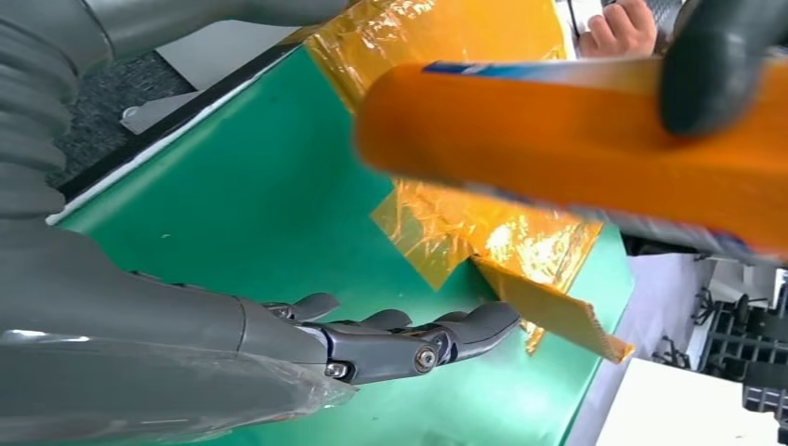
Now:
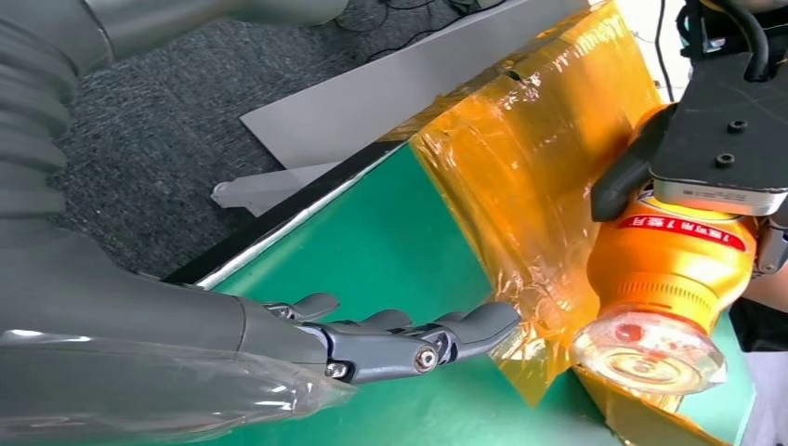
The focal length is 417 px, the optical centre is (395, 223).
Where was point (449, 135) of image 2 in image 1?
[343, 38]
